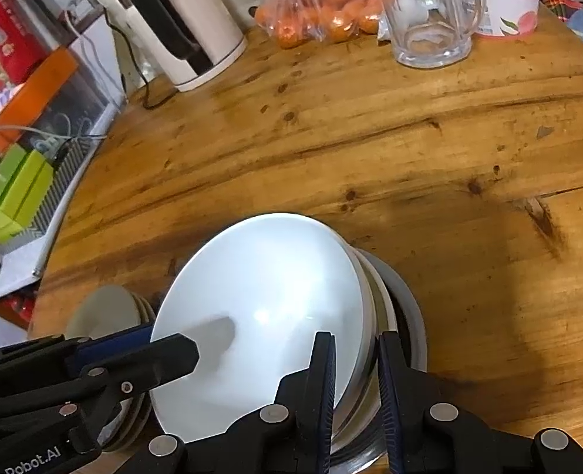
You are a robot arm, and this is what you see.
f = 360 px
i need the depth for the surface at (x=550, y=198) about 18.5 centimeters
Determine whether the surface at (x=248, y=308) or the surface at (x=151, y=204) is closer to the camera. the surface at (x=248, y=308)
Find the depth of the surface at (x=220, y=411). about 15.4 centimeters
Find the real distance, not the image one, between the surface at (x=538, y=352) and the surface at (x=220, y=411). about 16.3 centimeters
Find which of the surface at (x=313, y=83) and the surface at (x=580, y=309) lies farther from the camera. the surface at (x=313, y=83)
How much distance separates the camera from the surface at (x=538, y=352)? about 14.8 centimeters
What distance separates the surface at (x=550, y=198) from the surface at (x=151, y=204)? about 38.8 centimeters
